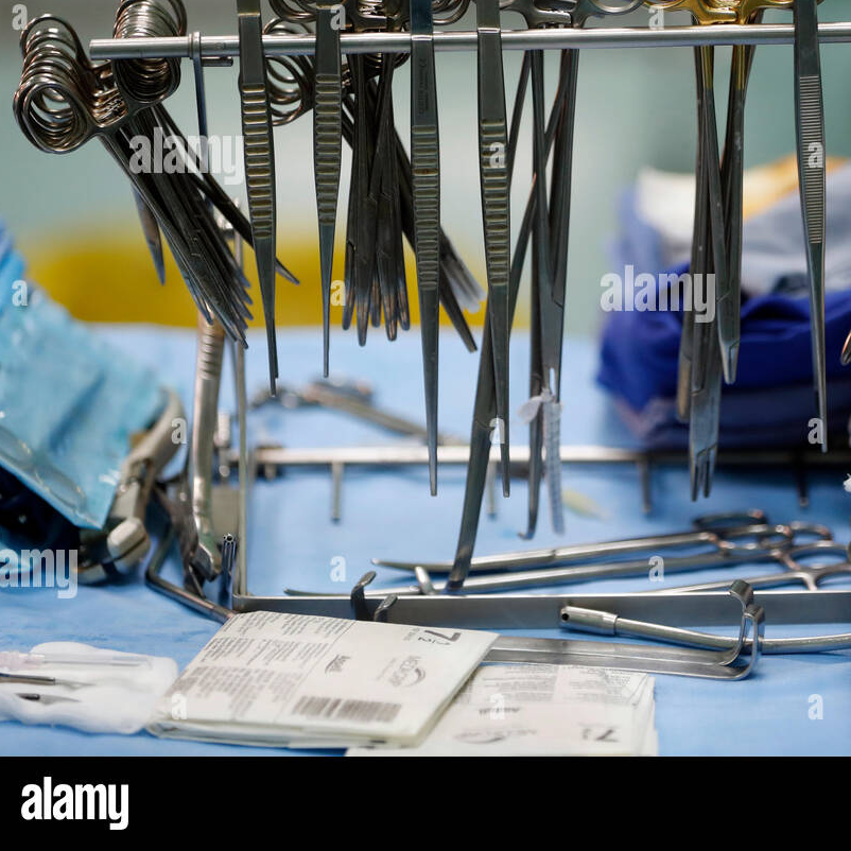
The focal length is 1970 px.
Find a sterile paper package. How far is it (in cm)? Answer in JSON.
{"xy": [317, 681], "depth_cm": 62.6}
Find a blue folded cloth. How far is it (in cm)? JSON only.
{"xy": [780, 337], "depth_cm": 84.3}
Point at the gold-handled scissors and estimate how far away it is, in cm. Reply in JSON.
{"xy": [713, 166], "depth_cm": 67.7}
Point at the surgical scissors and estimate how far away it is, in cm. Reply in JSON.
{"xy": [557, 134], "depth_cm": 69.0}
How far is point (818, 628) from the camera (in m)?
0.698
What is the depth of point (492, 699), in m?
0.629
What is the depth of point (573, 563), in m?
0.766
